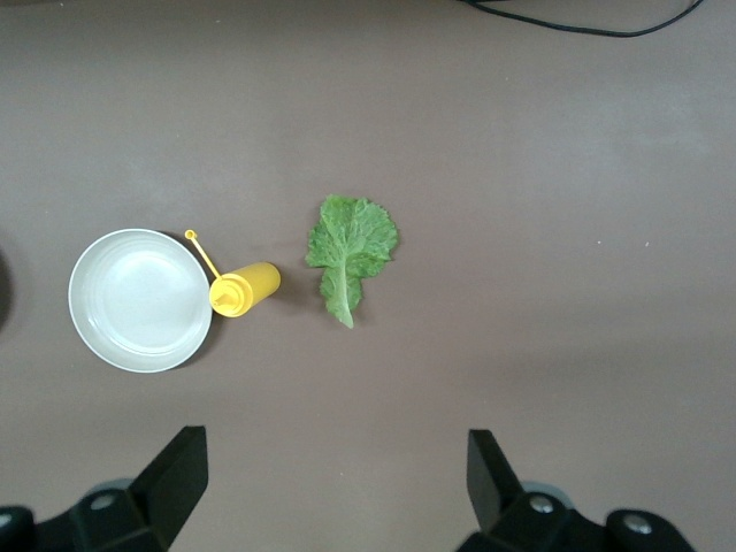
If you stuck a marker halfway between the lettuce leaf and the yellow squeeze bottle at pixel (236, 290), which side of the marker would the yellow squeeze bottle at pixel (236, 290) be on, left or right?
Left

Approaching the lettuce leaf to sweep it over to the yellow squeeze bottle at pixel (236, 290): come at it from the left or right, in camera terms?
Right

